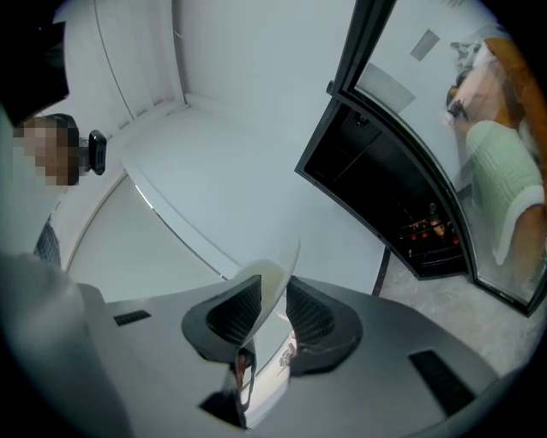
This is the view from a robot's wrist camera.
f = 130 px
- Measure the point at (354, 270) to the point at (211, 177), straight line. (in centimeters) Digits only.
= 110.2
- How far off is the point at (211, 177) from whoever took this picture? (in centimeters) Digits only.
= 76.4
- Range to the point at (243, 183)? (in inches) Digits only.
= 31.0
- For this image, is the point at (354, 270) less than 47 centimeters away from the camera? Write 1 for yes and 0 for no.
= 0
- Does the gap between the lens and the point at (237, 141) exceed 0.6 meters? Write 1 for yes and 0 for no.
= 1
